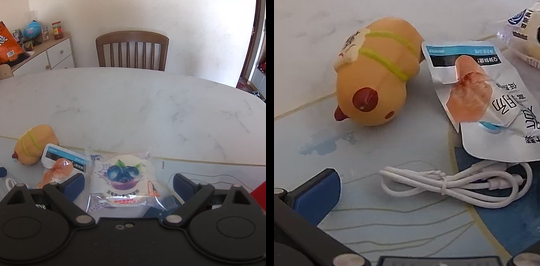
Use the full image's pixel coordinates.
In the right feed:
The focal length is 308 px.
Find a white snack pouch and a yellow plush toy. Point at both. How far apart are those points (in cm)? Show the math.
White snack pouch: pixel (496, 104), depth: about 18.0 cm
Yellow plush toy: pixel (377, 75), depth: about 16.5 cm
Difference across the image: about 6.9 cm
Depth difference = 18.0 - 16.5 = 1.5 cm
Total distance = sqrt(difference across the image^2 + depth difference^2) = sqrt(6.9^2 + 1.5^2) = 7.1 cm
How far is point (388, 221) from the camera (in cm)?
14.1
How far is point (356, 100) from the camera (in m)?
0.160
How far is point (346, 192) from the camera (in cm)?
15.3
